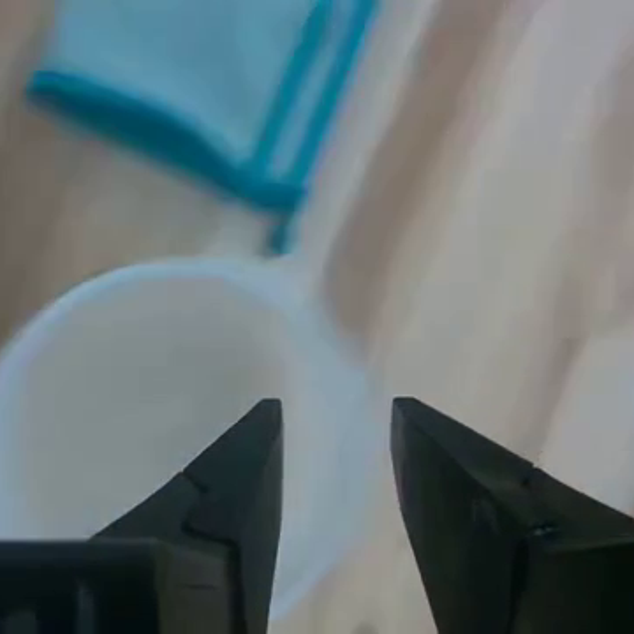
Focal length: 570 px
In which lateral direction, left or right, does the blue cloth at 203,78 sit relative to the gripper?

left

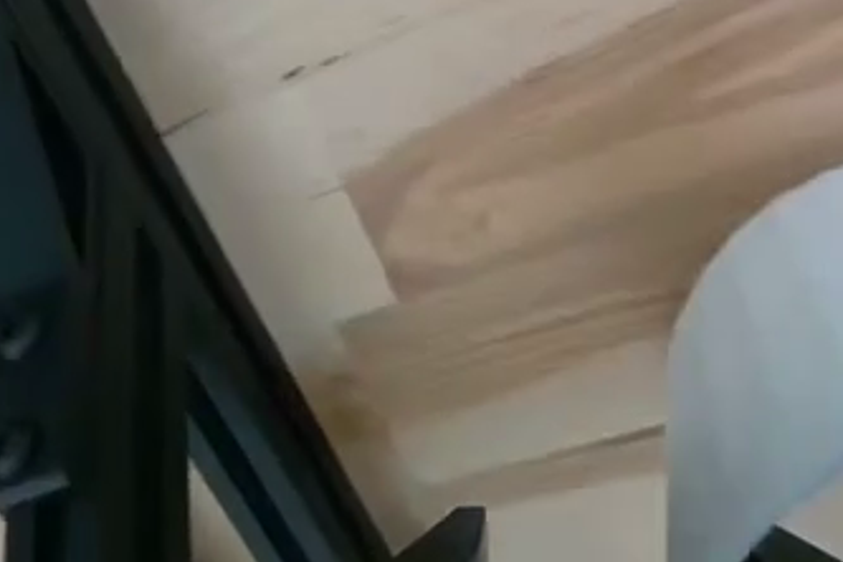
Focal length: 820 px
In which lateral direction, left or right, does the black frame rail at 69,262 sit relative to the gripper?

left

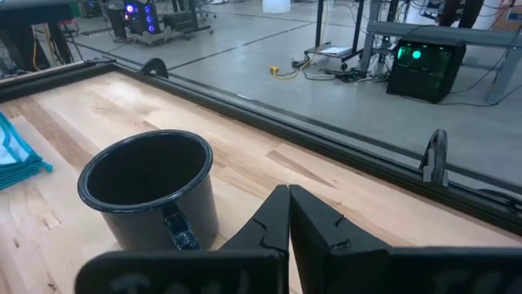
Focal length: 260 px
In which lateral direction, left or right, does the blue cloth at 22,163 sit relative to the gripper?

left

